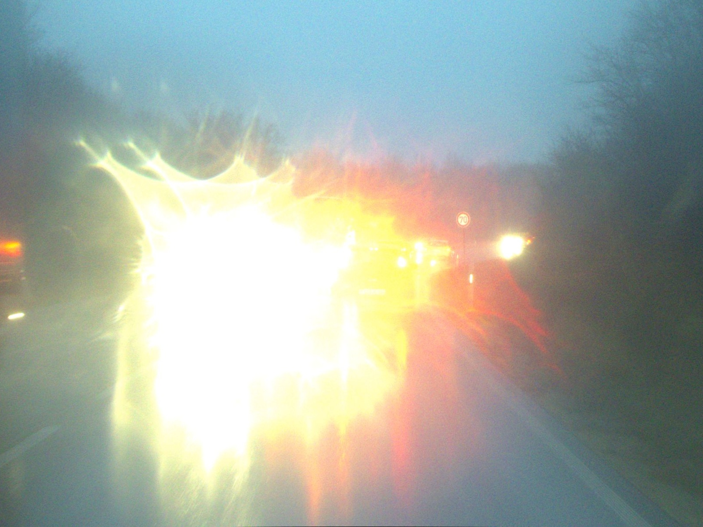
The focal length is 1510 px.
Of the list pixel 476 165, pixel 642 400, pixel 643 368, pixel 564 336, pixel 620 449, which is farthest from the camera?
pixel 476 165

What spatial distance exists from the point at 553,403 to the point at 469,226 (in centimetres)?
5874

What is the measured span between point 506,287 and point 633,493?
23.2m

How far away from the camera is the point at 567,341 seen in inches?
867

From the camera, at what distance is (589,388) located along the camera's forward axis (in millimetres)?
16101

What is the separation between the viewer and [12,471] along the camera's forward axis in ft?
32.3

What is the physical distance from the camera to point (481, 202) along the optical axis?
73096 mm

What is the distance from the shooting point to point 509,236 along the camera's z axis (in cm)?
7312

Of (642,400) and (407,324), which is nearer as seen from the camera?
(642,400)

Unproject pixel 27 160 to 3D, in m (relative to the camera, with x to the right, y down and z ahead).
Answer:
(-3.08, -0.97, 14.27)

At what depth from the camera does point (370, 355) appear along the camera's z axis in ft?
94.2

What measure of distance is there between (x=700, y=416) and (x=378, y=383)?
16367 millimetres

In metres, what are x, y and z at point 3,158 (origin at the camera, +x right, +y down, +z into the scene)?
(-3.11, -0.93, 13.46)

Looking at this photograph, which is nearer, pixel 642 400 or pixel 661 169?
pixel 642 400

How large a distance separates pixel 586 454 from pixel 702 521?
2811mm

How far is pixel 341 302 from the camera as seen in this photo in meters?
28.4

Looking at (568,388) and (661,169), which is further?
(661,169)

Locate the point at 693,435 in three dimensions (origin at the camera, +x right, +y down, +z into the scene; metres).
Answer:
(2.63, 1.32, 11.61)

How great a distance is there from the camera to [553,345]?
21.8 metres

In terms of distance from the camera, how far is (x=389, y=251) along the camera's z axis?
1141 inches

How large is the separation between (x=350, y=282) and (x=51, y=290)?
13867mm

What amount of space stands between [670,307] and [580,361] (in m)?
15.9

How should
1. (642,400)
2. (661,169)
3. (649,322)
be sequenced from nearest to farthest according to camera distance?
(642,400) → (649,322) → (661,169)
